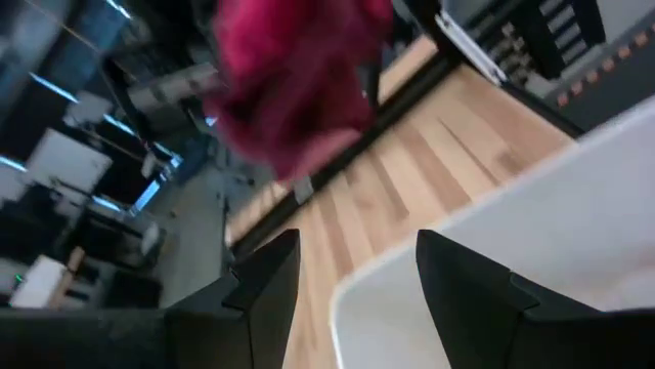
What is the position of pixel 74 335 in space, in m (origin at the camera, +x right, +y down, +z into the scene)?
(-0.027, 0.016, 0.035)

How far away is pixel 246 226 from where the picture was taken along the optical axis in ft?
2.985

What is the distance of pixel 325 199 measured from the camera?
72.6cm

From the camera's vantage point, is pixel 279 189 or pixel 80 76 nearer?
pixel 279 189

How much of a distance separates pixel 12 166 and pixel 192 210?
1950 millimetres

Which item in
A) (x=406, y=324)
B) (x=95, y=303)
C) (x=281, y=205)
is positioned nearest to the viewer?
(x=406, y=324)

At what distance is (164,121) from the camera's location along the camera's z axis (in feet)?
0.663

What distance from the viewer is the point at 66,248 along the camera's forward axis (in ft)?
11.809

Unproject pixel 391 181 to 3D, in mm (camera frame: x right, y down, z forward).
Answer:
(111, -10, 607)

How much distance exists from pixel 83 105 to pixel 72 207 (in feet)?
3.951

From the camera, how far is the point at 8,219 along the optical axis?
3386 millimetres

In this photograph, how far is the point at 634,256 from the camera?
0.792ft

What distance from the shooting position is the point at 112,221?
4.047 metres

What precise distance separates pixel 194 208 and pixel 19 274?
1.728 meters

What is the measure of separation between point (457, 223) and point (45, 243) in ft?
15.050

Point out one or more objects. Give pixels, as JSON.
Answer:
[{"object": "red garment", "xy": [292, 76]}]

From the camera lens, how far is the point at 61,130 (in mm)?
3676

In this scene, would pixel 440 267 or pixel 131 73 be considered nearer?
pixel 440 267
